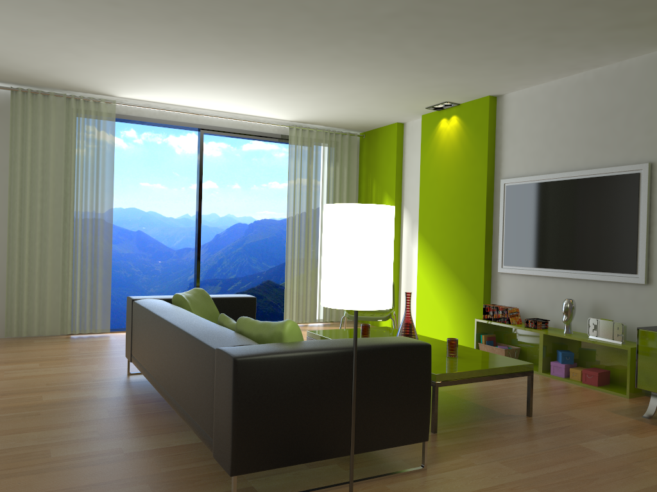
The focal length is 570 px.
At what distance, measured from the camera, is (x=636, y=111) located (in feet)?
14.8

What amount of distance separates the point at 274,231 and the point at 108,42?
8935 mm

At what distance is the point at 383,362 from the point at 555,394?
7.51ft

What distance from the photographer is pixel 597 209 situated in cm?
475

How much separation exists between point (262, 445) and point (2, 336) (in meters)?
4.77

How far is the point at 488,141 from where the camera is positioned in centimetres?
579

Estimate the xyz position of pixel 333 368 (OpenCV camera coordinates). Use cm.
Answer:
(2, 53, 248)

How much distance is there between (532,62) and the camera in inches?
186

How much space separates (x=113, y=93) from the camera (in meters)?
6.11

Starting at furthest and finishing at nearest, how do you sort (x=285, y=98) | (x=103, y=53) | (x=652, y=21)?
(x=285, y=98) → (x=103, y=53) → (x=652, y=21)

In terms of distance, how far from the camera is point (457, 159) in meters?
6.18

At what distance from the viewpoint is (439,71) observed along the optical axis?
503 centimetres

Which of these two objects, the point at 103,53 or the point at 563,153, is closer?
the point at 103,53

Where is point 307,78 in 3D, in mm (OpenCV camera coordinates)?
(-202, -1580, 5358)

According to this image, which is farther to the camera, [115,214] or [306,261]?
[115,214]

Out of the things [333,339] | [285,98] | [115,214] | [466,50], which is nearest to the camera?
[333,339]

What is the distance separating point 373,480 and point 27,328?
15.5 ft

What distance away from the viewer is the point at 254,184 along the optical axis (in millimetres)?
13311

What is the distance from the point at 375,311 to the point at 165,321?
9.12 feet

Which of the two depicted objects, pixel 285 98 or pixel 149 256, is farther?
pixel 149 256

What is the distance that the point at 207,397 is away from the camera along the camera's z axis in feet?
8.50

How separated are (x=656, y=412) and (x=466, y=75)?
312cm

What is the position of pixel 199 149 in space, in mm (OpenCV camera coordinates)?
(-1579, -1179, 6949)
